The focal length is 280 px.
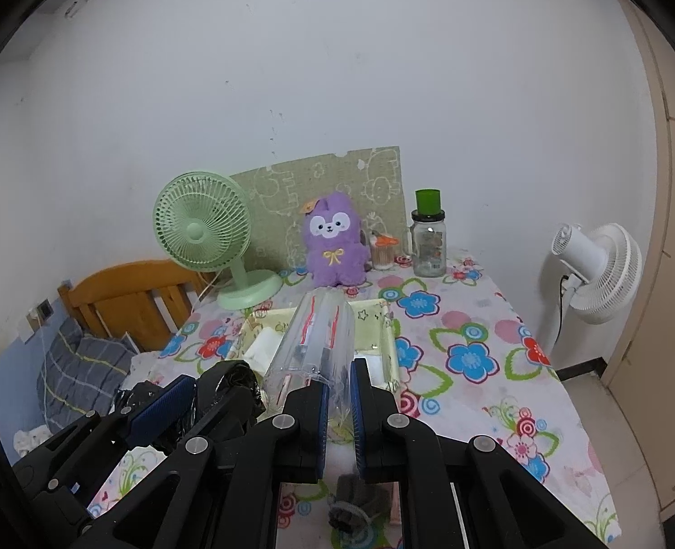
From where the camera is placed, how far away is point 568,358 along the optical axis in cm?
87.9

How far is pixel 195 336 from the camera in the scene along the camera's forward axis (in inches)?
21.05

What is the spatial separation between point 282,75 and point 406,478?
2.403ft

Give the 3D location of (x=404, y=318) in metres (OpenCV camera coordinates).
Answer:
(0.118, 0.077, 0.477)

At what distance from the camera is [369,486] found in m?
0.20

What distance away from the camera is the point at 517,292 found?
0.75 metres

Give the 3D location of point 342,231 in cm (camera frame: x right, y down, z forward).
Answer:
(1.1, -9.3, 60.5)

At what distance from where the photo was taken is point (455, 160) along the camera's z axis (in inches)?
23.82

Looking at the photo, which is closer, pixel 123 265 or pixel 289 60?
pixel 289 60

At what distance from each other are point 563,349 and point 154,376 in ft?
4.56

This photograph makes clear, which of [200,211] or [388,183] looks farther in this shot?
[388,183]

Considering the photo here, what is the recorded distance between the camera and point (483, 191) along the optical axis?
630 mm

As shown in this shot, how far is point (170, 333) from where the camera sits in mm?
899

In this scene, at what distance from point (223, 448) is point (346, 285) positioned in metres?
0.56

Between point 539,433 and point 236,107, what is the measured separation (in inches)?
33.49

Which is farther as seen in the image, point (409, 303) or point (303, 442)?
point (409, 303)

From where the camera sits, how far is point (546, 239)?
2.169ft
